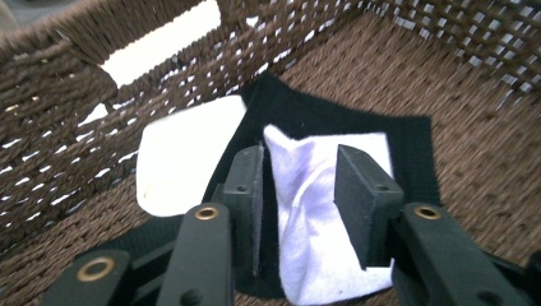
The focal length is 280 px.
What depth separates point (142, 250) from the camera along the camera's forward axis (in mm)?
169

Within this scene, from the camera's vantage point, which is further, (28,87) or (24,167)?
(24,167)

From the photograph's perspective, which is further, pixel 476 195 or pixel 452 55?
pixel 452 55

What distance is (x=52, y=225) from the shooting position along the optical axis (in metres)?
0.19

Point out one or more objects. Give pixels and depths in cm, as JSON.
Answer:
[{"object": "basket wall", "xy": [58, 115], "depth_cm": 15.1}, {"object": "pale lavender cloth", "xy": [306, 209], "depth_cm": 14.2}, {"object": "black cloth", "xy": [357, 124], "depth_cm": 18.9}]

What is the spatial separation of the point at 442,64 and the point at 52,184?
11.75 inches

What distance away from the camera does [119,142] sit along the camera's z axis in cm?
18.4

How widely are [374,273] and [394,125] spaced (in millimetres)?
100

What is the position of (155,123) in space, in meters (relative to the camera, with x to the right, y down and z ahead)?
(-0.079, -0.021, 0.189)

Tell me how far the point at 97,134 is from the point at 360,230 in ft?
0.54

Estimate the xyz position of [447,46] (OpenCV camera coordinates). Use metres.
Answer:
(0.145, -0.088, 0.225)

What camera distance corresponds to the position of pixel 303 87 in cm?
22.8

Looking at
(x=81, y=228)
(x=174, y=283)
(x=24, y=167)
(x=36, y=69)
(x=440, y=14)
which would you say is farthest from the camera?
(x=440, y=14)

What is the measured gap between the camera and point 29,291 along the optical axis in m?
0.17

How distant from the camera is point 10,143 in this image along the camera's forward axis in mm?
146

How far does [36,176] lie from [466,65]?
1.032ft

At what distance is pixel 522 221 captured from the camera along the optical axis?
0.17 metres

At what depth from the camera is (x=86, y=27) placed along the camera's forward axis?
0.435ft
